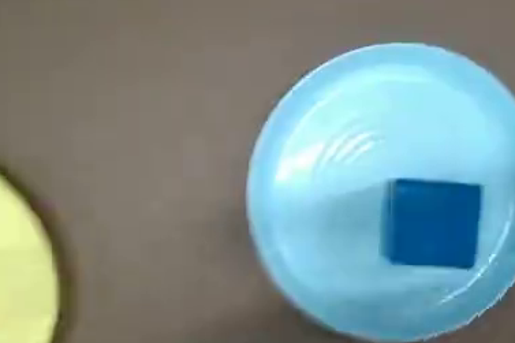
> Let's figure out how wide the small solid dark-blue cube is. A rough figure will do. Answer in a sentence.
A gripper closing on the small solid dark-blue cube needs an opening of about 2 inches.
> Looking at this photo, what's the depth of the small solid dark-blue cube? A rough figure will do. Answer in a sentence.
Measured from the camera, the small solid dark-blue cube is 12 inches away.
